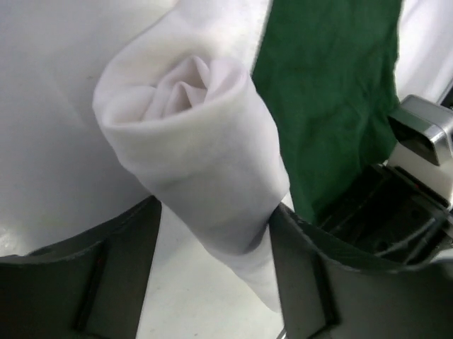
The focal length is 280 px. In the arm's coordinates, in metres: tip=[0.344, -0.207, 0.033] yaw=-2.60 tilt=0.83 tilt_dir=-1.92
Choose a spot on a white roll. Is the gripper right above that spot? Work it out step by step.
White roll: pixel (185, 119)
Going straight down, the gripper lands at: (214, 204)
Error right in the image ≈ -0.029 m
Error up in the image ≈ 0.053 m
Image right, in the arm's axes = (cos(yaw), sin(yaw)) = (cos(-2.60), sin(-2.60)) = (-0.857, -0.516)
Image up, in the arm's axes = (-sin(yaw), cos(yaw)) = (0.516, -0.857)
Move = error right × image right + error up × image up = -0.029 × (-0.857, -0.516) + 0.053 × (0.516, -0.857) = (0.052, -0.030) m
Goal = tip + move = (0.344, -0.207) + (0.052, -0.030) = (0.396, -0.237) m
Length of the move = √(0.052² + (-0.030)²) = 0.060 m
Lined up (within 0.02 m)? 0.060 ≥ 0.02, so no
